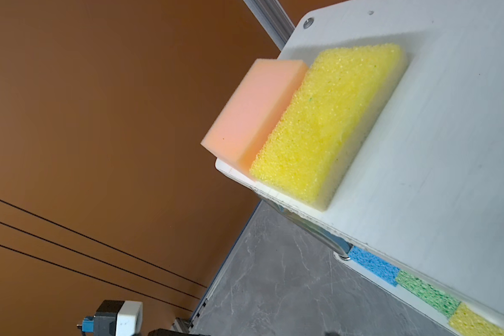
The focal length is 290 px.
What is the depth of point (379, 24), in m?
0.24
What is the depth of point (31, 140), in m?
0.52
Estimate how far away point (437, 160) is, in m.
0.16
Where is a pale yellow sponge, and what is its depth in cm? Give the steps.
Pixel: (309, 150)
Opposite edges: (285, 192), (368, 46)
Apparent span = √((368 - 285)² + (192 - 46)²) = 168 px
Physical span ≈ 11.4 cm
Depth = focal length × physical span / apparent span = 290 × 11.4 / 168 = 19.7 cm
